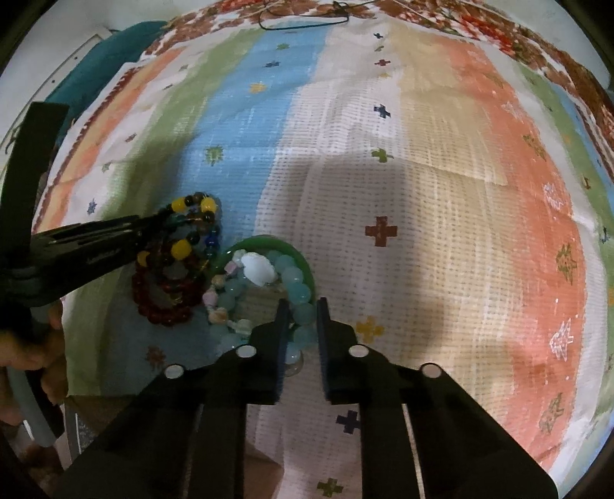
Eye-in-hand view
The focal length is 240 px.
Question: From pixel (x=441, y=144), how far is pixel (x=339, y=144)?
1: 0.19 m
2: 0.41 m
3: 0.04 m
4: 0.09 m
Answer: 4

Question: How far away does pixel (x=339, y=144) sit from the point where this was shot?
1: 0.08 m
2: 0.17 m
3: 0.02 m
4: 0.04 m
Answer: 2

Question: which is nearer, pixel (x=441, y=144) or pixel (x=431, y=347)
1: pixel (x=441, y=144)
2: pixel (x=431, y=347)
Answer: 2

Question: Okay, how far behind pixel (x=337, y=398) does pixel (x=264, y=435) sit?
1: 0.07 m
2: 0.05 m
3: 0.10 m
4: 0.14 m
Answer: 2

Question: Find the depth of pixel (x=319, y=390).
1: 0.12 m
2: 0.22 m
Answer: 1

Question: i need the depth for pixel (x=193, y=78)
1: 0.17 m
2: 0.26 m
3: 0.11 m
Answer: 2

